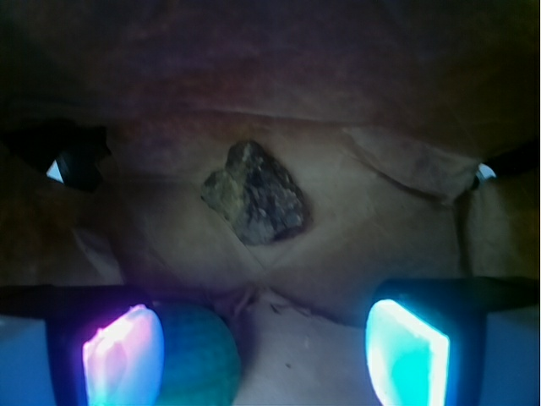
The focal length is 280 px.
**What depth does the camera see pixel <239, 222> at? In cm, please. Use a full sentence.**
Measured from the camera, pixel <239, 222> is 9.1 cm away.

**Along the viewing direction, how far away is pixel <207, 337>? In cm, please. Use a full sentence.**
The distance between the lens and pixel <207, 337> is 7.8 cm.

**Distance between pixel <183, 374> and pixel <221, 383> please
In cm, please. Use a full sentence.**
The vector from pixel <183, 374> to pixel <221, 383> has a length of 1.1 cm.

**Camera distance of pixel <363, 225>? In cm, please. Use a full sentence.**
From where the picture was taken, pixel <363, 225> is about 10.9 cm away.

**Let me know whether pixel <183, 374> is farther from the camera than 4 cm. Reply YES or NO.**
YES

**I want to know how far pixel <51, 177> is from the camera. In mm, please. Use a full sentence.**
In camera coordinates, pixel <51, 177> has a depth of 110 mm.

